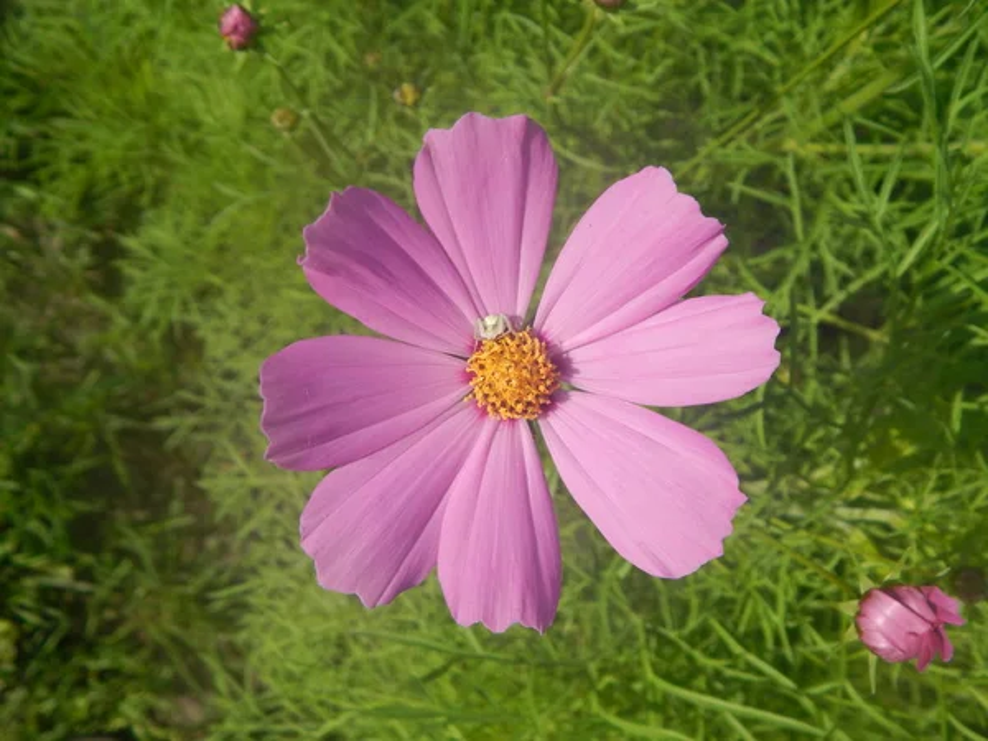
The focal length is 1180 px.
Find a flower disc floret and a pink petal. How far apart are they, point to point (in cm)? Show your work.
Flower disc floret: at (512, 376), depth ~ 17.8 cm
Pink petal: at (682, 354), depth ~ 17.0 cm
Offset across the image ~ 2.4 cm
Depth offset = 17.8 - 17.0 = 0.8 cm
Distance = sqrt(offset across the image**2 + depth offset**2) = sqrt(2.4**2 + 0.8**2) = 2.5 cm
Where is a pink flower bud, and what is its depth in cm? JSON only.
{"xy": [908, 623], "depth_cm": 16.3}
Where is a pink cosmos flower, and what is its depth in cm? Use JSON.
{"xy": [507, 381], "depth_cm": 17.9}
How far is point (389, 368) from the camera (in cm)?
17.4
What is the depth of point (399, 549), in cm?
17.0
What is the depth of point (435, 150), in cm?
16.3
